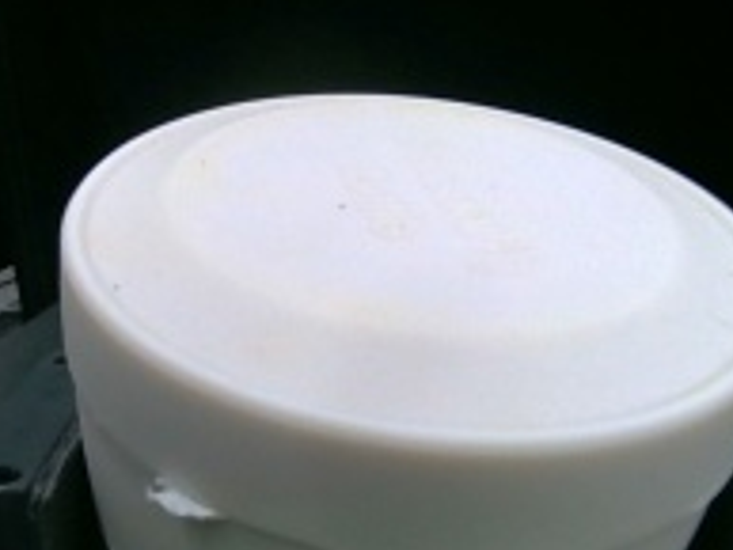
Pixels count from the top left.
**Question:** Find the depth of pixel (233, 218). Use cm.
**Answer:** 7.2 centimeters.

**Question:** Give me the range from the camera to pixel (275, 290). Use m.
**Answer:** 0.065 meters.

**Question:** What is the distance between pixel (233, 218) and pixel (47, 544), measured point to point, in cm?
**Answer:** 3.4 centimeters.

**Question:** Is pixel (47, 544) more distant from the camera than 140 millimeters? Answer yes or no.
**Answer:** No.

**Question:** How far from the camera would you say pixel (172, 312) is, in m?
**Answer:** 0.061 meters.

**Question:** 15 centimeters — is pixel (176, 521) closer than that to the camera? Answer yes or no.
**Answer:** Yes.

